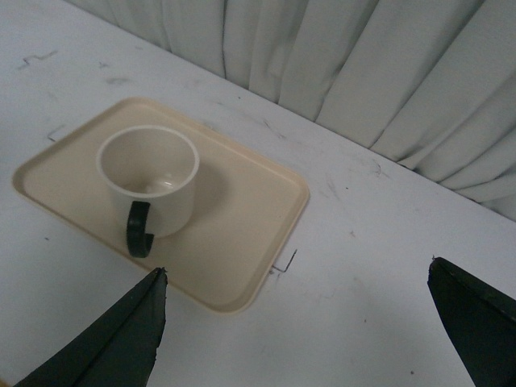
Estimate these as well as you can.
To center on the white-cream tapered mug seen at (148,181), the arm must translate left.
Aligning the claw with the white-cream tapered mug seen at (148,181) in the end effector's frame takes 14.6 centimetres to the left and 11.4 centimetres down.
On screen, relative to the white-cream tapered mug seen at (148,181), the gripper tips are lower.
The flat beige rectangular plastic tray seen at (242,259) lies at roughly 36.7 centimetres from the camera.
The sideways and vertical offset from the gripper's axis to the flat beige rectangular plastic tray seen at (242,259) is 2.7 centimetres to the left and 17.5 centimetres down.
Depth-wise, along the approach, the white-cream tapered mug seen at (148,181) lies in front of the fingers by 28.1 centimetres.
